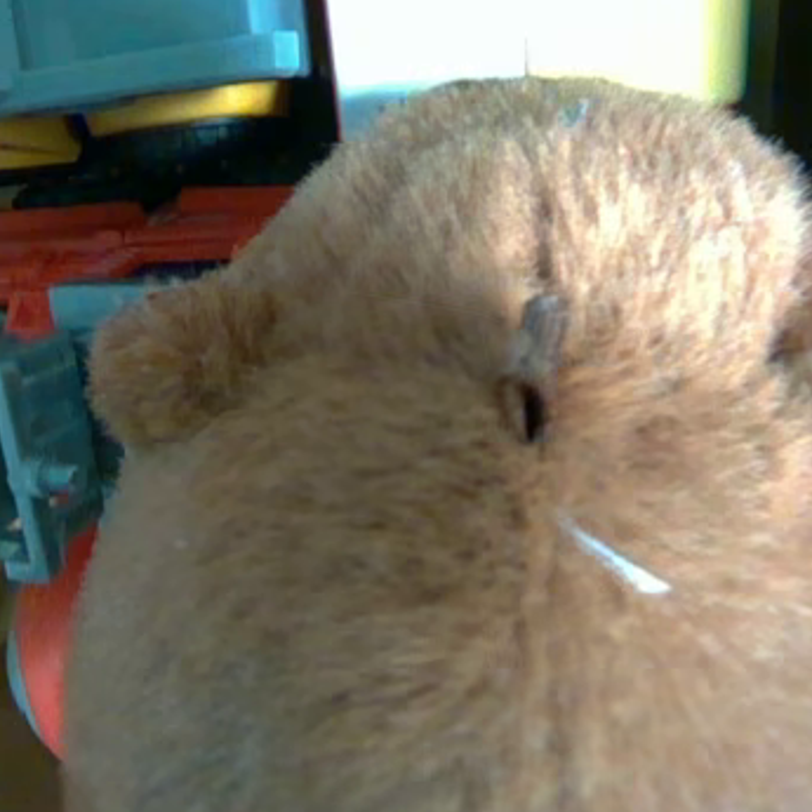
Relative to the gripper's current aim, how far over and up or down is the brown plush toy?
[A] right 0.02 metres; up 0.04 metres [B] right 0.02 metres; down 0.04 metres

[A]

